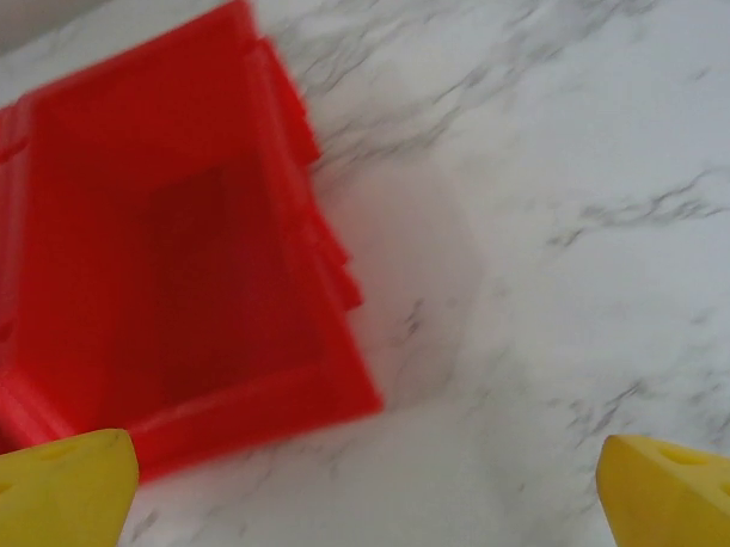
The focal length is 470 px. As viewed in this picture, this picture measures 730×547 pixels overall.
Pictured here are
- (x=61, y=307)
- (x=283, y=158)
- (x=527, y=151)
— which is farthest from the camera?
(x=527, y=151)

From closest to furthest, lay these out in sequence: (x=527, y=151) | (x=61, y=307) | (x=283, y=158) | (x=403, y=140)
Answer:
(x=283, y=158) → (x=61, y=307) → (x=527, y=151) → (x=403, y=140)

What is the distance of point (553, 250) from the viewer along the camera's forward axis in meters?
0.208

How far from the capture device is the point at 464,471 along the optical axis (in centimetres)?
18.3

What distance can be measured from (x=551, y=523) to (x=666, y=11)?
0.253 metres

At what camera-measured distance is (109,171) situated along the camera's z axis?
0.821 feet

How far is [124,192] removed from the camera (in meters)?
0.262

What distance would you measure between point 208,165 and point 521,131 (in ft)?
0.568

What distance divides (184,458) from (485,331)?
0.132 meters

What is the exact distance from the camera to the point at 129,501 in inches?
3.64

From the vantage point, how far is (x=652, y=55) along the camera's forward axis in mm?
233

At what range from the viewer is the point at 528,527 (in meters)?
0.171

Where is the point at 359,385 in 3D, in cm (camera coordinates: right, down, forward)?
(-0.2, 4.0, 16.9)

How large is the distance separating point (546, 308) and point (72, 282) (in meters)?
0.203

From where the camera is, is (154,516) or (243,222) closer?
(154,516)

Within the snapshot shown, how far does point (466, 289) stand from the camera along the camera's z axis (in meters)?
0.211

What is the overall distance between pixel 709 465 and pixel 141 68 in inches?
9.56

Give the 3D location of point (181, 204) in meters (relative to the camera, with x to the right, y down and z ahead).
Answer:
(-0.107, -0.040, 0.272)

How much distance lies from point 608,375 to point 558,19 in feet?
0.636

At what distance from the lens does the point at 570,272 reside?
202mm

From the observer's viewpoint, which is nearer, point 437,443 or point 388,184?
point 437,443

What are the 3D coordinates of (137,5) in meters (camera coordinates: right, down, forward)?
(-0.179, -0.211, 0.368)

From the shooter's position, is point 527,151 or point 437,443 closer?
point 437,443
